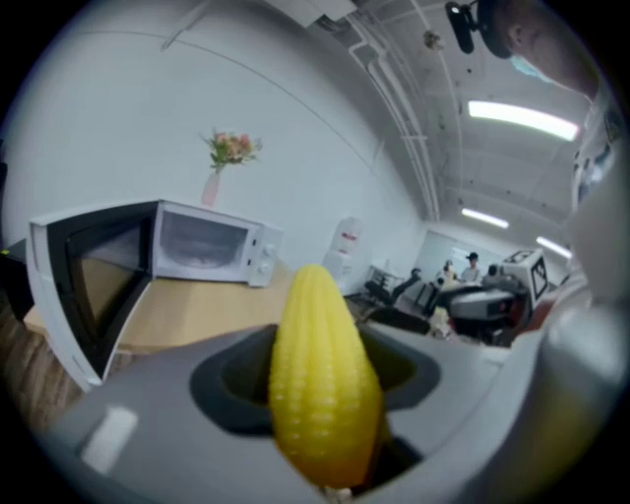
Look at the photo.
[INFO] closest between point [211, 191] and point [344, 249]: point [211, 191]
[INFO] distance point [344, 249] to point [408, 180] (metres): 2.6
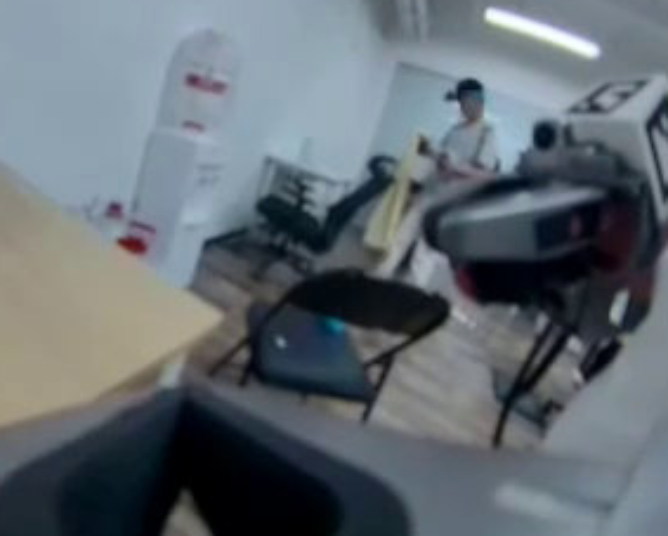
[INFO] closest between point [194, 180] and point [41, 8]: point [41, 8]
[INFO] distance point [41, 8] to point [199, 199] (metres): 1.1
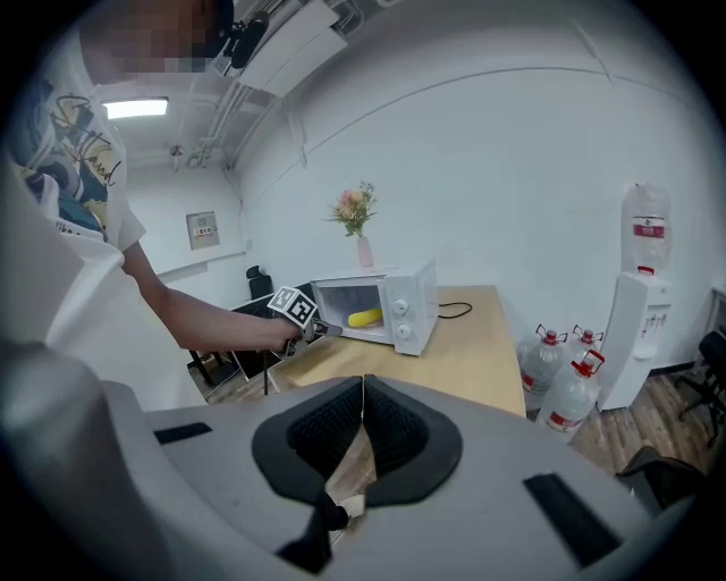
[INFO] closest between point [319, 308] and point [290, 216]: point [319, 308]
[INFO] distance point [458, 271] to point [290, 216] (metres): 1.6
